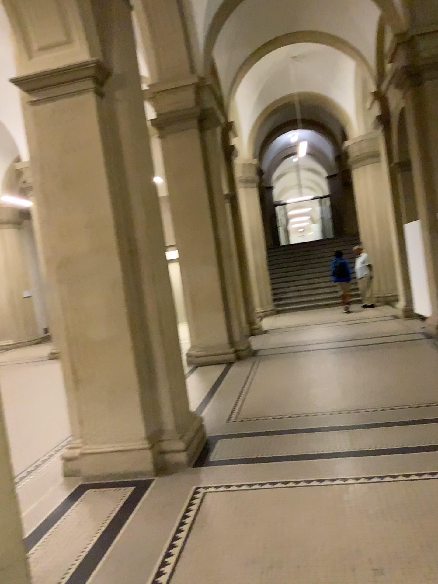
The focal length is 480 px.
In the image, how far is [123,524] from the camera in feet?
10.1

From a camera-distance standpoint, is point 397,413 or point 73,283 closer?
point 73,283

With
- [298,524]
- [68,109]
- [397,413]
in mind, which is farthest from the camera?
[397,413]

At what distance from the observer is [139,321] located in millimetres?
3938

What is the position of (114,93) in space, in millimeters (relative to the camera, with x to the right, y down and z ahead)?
(-847, -1575, 3881)

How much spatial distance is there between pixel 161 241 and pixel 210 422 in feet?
6.27

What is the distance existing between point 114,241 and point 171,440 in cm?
167

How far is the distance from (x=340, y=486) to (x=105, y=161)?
2.91m

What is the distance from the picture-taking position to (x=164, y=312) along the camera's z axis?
13.6 feet

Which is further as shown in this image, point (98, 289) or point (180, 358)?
point (180, 358)

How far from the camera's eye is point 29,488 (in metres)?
3.79

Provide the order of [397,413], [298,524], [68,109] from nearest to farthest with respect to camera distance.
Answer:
[298,524] → [68,109] → [397,413]

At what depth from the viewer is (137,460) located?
384 centimetres

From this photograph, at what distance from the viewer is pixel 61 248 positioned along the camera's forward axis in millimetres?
3861

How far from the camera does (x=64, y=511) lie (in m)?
3.39

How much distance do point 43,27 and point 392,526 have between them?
4131mm

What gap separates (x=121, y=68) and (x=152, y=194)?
104 centimetres

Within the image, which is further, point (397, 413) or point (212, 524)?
point (397, 413)

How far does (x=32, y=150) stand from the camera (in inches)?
152

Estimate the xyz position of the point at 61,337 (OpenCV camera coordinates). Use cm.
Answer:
(-129, 38, 394)

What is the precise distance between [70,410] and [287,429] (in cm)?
192

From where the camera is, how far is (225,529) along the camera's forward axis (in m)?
2.82

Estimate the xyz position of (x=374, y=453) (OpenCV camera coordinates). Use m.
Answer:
(1.15, 1.22, 3.61)
